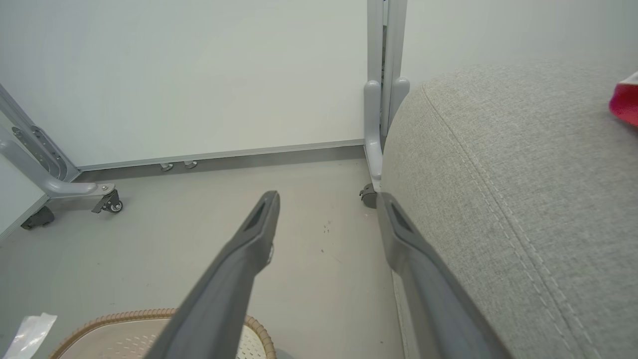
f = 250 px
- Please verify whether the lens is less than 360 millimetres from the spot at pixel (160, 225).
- no
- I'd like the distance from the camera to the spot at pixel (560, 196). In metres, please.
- 0.14 metres
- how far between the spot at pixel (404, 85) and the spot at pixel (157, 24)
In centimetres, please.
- 57 centimetres
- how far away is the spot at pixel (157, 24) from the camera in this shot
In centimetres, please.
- 52 centimetres
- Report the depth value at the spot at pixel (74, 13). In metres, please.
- 0.50 metres
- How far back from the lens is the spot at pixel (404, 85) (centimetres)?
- 58 centimetres
